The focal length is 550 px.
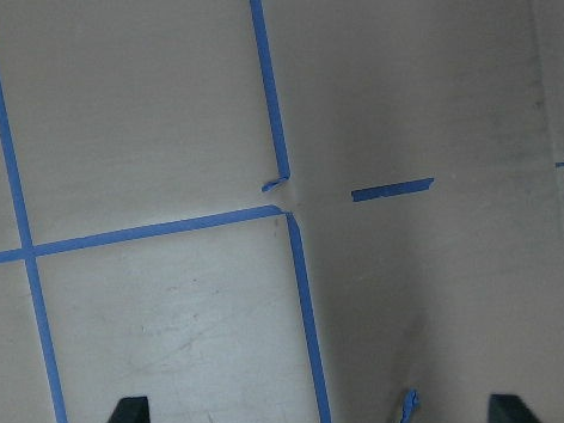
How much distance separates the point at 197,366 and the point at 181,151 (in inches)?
7.81

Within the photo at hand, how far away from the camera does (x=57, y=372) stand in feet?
1.69

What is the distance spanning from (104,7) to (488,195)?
38.1cm

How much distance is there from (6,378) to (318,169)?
0.35m

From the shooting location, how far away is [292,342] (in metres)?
0.51

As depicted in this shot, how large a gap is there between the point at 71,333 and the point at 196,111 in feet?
0.77

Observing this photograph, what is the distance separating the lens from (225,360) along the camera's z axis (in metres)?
0.51

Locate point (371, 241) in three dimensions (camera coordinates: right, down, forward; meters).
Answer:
(0.081, 0.028, 0.501)

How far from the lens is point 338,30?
0.49m

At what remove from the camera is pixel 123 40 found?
490 millimetres

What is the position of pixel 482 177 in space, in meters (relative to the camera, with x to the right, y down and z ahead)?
(0.179, -0.031, 0.495)

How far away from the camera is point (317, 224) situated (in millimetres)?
501

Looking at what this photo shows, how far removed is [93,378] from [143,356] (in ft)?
0.17

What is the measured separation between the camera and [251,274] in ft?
1.66

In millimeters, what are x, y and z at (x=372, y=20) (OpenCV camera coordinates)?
(80, -169, 485)

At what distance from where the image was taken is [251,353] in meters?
0.51

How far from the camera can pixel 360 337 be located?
0.51 m

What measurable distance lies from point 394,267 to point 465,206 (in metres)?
0.08
